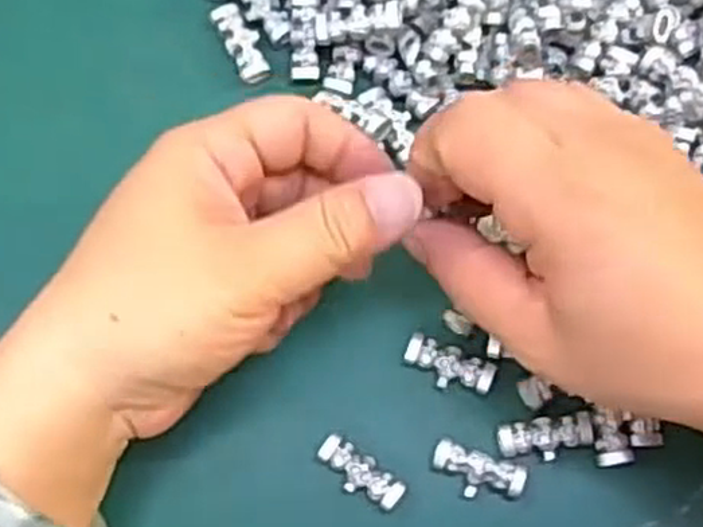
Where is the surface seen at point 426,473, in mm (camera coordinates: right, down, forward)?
(24, 68, 303)

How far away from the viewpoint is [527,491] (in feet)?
1.000

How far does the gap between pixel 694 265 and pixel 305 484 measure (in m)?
0.141

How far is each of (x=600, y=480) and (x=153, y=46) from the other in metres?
0.219

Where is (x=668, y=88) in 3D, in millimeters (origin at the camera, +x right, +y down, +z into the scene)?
(106, -59, 318)

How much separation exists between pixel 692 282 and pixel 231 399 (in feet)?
0.484

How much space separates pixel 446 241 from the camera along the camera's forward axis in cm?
27.1

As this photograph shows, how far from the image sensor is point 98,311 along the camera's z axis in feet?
0.768

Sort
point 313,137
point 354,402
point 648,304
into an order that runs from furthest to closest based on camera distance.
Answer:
point 354,402 → point 313,137 → point 648,304

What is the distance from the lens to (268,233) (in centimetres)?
24.2

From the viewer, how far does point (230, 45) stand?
33.7 centimetres

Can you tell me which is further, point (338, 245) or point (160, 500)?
point (160, 500)

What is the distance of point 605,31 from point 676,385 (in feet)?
0.458

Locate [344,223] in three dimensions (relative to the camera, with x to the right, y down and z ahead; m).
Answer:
(-0.002, -0.011, 0.248)

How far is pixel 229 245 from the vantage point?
0.238 m

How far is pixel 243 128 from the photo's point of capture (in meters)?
0.266

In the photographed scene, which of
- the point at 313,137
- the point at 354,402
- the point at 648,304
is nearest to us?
the point at 648,304

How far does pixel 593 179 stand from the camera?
0.231 metres

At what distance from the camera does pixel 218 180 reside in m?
0.257

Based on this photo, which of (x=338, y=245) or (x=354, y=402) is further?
(x=354, y=402)

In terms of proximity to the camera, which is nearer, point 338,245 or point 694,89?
point 338,245

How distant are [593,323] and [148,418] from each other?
0.404 ft

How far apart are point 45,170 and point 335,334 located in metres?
0.123
